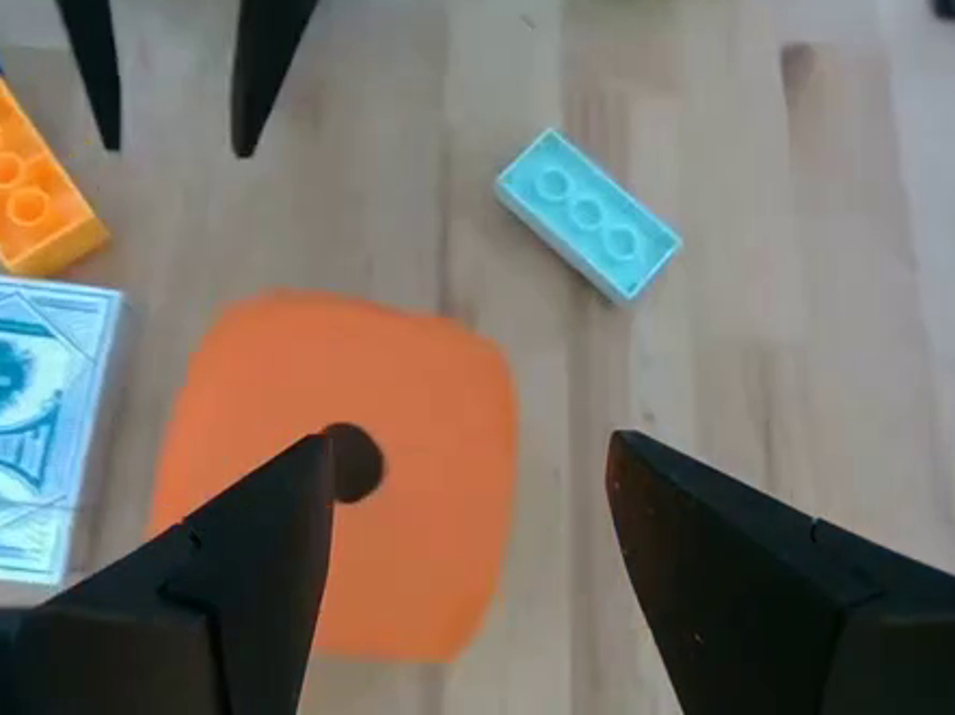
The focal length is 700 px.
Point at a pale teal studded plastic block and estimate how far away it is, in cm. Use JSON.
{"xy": [588, 210], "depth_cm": 25.4}
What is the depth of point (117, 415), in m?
0.23
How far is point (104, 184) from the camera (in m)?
0.25
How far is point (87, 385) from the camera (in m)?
0.21
